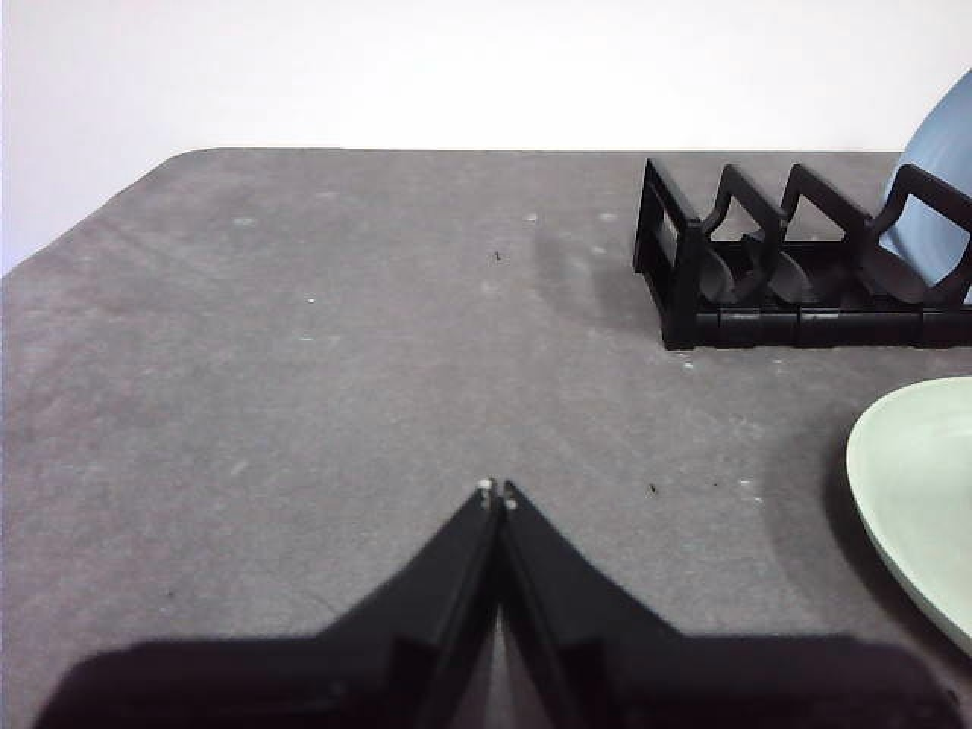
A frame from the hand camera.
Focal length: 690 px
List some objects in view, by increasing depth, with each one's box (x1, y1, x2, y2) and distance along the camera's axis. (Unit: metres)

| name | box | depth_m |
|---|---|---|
| light green plate | [846, 377, 972, 655] | 0.312 |
| black dish rack | [633, 159, 972, 349] | 0.397 |
| blue plate | [882, 71, 972, 284] | 0.462 |

